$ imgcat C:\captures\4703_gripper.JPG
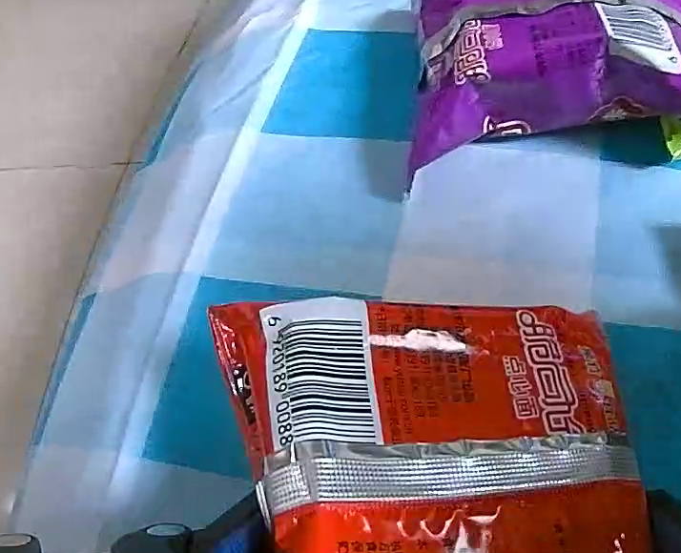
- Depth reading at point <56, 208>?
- 634 mm
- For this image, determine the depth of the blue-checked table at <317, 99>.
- 237 mm
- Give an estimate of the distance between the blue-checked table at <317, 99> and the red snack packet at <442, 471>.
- 155 mm
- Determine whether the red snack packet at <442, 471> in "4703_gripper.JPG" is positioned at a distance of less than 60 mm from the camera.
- no
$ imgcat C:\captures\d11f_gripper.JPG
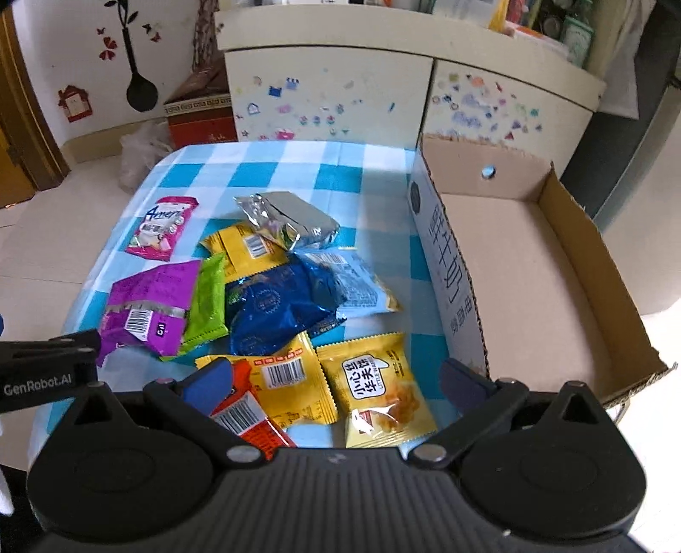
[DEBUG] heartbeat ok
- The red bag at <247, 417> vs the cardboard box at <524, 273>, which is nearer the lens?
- the red bag
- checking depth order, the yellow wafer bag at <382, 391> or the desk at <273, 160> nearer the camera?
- the yellow wafer bag
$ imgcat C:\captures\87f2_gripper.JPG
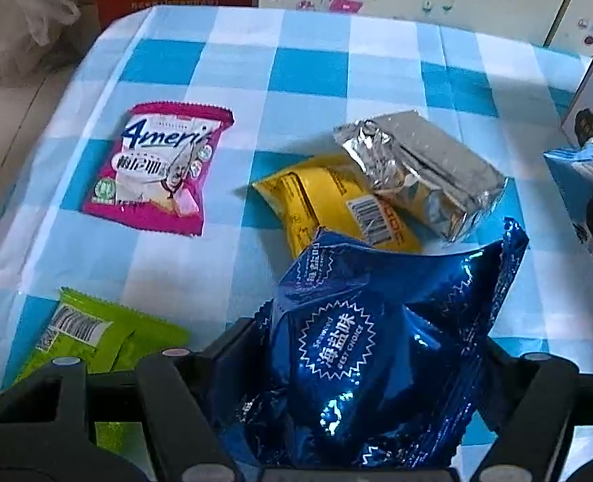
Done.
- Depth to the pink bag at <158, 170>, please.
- 272 mm
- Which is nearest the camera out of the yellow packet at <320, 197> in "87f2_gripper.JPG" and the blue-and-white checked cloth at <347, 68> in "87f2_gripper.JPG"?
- the yellow packet
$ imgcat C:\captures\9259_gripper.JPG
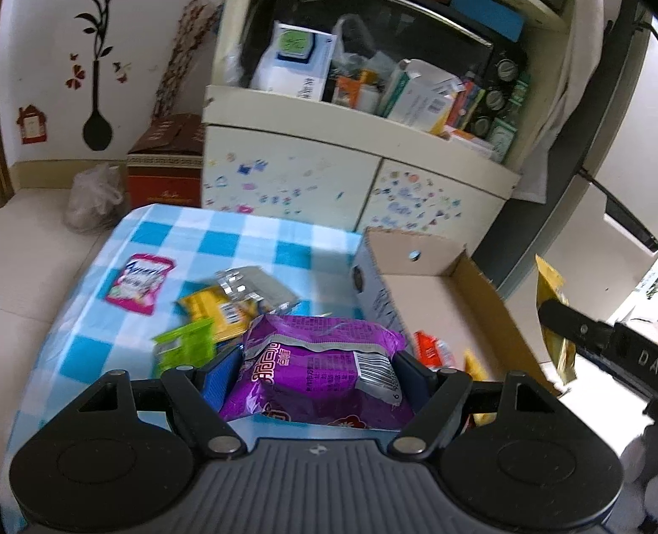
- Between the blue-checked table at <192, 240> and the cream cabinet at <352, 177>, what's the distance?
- 259 mm
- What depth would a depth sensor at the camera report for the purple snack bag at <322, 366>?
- 116 mm
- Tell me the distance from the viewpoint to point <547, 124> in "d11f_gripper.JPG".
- 344 mm
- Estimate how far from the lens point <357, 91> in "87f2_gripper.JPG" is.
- 334 mm
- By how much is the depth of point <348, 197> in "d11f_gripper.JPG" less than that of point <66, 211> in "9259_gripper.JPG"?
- 342 mm
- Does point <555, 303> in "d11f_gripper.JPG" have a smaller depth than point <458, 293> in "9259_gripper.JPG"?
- yes
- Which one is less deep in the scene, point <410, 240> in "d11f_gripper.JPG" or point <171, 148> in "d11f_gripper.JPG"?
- point <410, 240> in "d11f_gripper.JPG"
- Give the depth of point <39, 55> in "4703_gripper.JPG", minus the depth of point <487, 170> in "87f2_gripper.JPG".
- 519 mm
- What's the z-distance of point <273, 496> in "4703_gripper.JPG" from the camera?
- 111 mm
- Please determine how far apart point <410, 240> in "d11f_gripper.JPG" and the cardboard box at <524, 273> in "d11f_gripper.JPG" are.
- 126 mm
